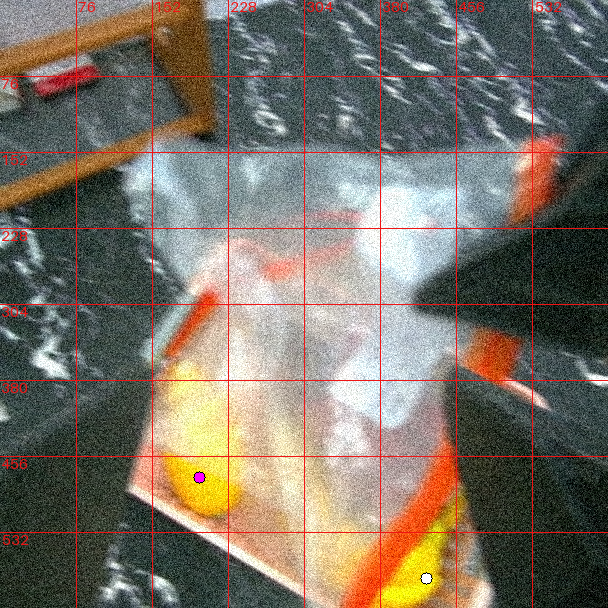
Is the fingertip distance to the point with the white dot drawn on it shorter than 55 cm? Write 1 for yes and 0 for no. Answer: 1
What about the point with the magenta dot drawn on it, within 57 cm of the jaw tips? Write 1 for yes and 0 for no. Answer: 1
